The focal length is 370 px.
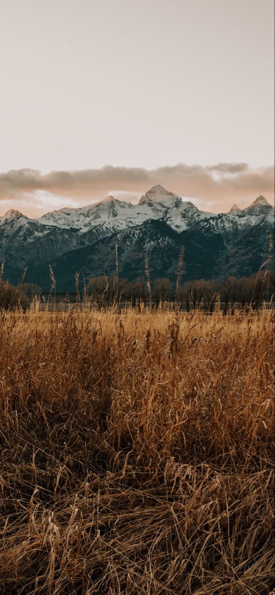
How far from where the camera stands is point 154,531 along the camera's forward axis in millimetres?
2078

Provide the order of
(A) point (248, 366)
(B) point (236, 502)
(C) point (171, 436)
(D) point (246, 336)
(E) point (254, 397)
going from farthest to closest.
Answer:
(D) point (246, 336), (A) point (248, 366), (E) point (254, 397), (C) point (171, 436), (B) point (236, 502)

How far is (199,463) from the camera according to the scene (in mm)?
2670

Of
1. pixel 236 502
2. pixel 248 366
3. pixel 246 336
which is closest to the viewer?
pixel 236 502

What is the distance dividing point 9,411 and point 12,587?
148cm

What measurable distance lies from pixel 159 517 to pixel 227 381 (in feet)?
5.96

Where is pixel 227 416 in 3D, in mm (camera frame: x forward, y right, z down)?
(2840, 687, 904)

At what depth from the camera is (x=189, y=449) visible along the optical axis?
275cm

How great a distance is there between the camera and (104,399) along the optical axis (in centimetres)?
333

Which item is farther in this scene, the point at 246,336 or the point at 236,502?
the point at 246,336

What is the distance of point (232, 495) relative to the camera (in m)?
2.39

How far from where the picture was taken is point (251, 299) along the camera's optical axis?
832 centimetres

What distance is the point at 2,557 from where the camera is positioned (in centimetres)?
183

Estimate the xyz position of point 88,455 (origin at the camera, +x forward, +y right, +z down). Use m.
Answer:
(2.67, -0.35, 1.13)

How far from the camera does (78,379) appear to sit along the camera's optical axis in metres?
3.56

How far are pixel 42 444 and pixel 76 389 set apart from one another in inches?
26.1

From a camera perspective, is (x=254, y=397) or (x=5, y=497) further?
(x=254, y=397)

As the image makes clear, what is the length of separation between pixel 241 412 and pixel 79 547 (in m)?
1.60

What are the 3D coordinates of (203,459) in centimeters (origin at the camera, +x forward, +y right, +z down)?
(274, 48, 119)

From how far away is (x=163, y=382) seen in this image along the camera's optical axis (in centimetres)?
302

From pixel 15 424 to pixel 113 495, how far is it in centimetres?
112

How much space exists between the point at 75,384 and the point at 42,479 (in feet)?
3.44

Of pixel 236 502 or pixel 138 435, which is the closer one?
pixel 236 502
